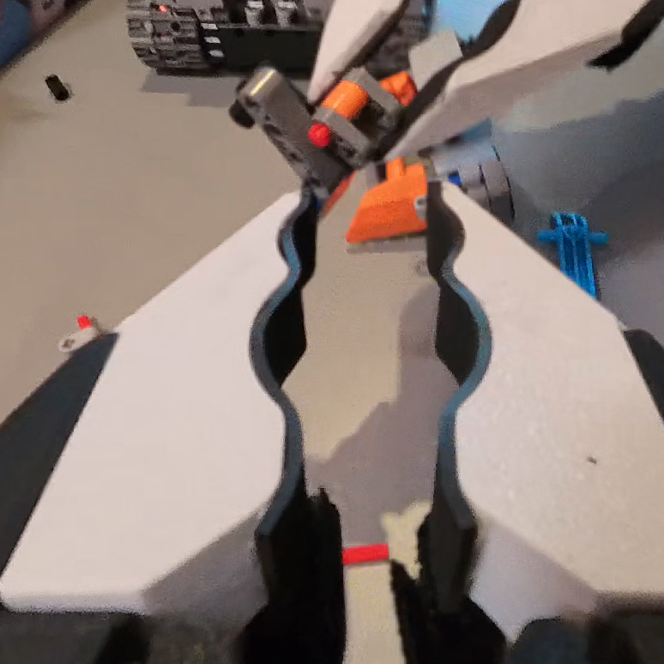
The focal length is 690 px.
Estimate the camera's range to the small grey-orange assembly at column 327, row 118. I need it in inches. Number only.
5.6

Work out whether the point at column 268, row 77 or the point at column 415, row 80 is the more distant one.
point at column 415, row 80

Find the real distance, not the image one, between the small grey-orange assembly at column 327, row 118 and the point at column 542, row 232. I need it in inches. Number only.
6.4

